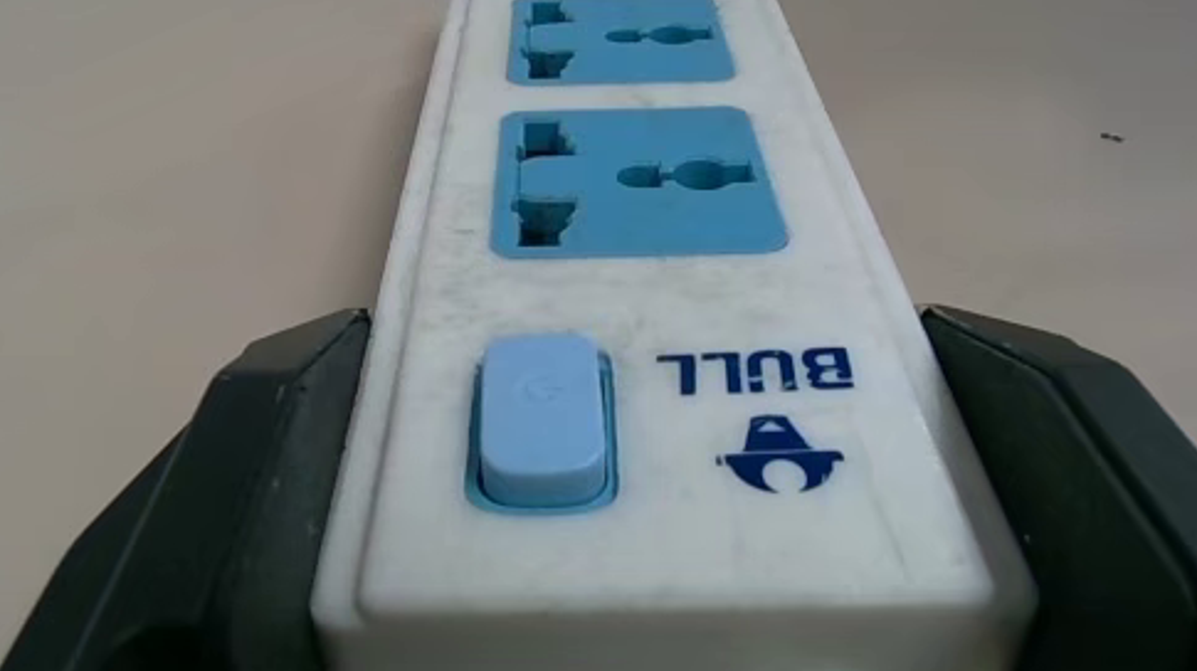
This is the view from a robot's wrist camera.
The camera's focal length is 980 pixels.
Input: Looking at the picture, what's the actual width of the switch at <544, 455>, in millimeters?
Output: 11 millimeters
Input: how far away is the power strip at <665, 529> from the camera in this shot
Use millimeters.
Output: 79 millimeters
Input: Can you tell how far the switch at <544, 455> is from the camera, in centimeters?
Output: 8.0 centimeters
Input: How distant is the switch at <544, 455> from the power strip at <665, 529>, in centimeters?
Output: 1.1 centimeters
